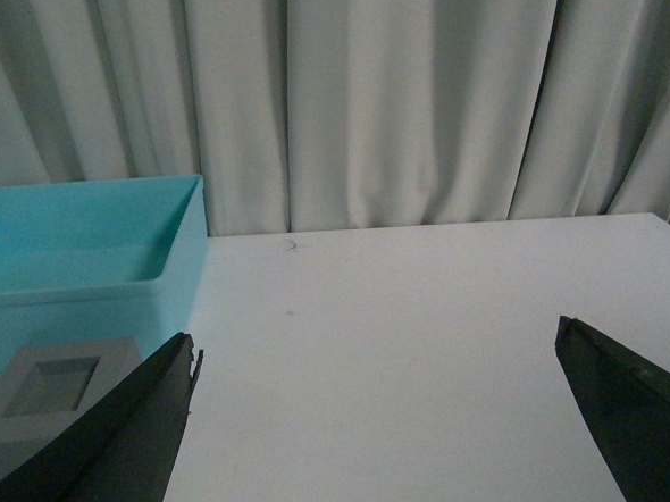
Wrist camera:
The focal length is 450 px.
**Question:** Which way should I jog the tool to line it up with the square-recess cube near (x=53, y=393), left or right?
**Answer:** Left

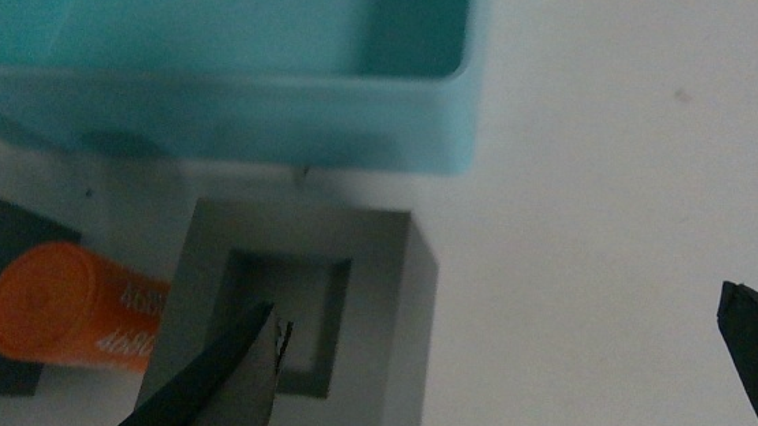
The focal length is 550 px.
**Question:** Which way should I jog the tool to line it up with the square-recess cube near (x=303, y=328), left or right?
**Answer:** Left

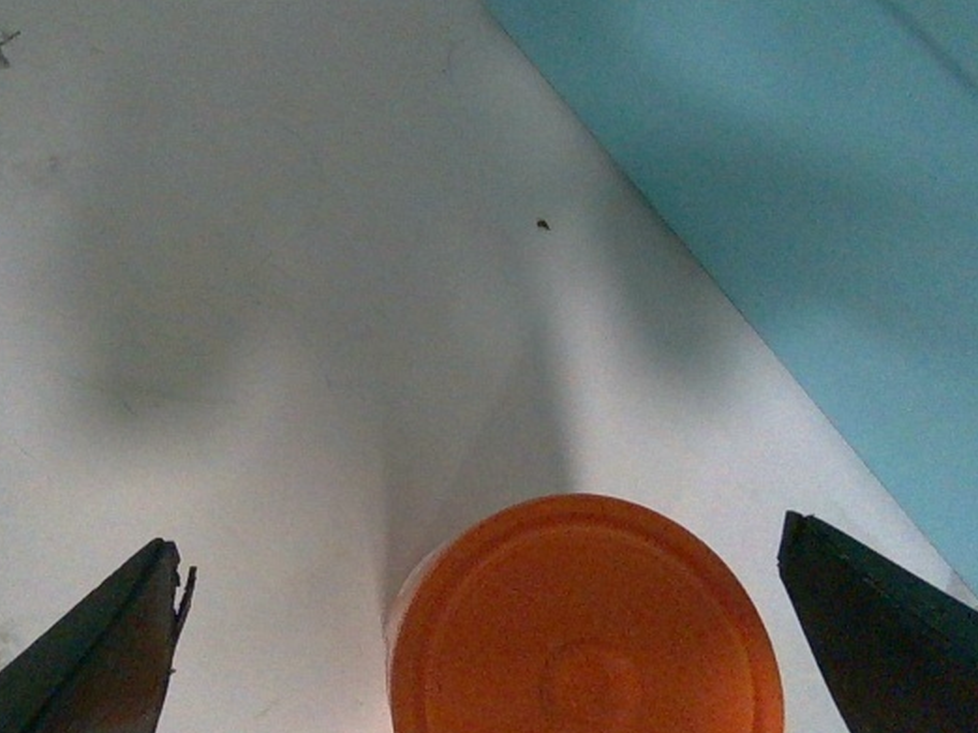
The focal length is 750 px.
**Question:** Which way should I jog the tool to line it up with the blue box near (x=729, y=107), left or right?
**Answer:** Right

